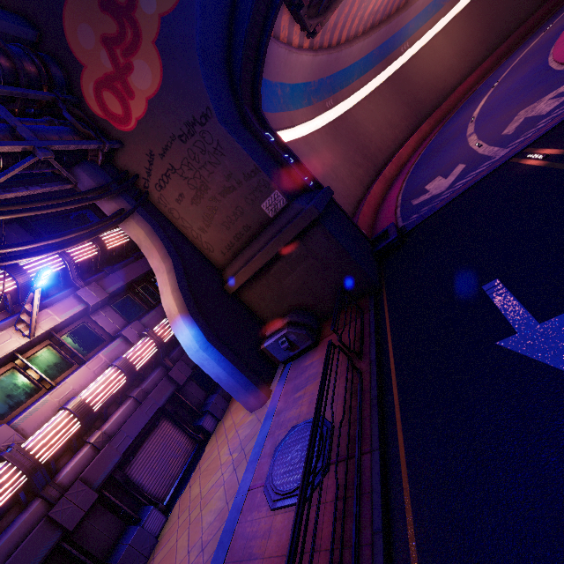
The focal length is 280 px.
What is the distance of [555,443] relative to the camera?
358cm

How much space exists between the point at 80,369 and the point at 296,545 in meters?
9.25

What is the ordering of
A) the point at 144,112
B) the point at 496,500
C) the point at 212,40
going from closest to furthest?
the point at 496,500
the point at 212,40
the point at 144,112

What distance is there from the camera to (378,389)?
21.3ft

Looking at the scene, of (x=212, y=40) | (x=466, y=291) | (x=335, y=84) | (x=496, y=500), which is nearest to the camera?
(x=496, y=500)

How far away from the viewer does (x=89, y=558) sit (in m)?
7.66

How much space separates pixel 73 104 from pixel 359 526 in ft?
52.0

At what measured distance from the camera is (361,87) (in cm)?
2845

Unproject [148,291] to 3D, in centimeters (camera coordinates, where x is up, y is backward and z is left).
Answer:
(-46, -1408, 667)

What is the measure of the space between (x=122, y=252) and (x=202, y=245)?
4.47m

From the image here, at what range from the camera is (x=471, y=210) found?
1016cm

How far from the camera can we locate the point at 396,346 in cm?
741

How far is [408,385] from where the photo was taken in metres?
6.09

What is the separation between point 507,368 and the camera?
478 cm

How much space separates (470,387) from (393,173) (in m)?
25.3

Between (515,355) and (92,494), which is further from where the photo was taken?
(92,494)

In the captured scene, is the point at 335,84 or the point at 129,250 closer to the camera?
the point at 129,250

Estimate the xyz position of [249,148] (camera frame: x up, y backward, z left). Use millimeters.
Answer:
(5027, -10617, 1211)

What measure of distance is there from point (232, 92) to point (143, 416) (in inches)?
511

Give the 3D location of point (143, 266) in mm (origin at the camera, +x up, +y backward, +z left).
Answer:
(755, -13812, 6798)

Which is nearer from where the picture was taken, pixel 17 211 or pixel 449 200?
pixel 17 211

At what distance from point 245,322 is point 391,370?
21.7ft

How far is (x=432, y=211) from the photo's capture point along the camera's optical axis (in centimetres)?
1270
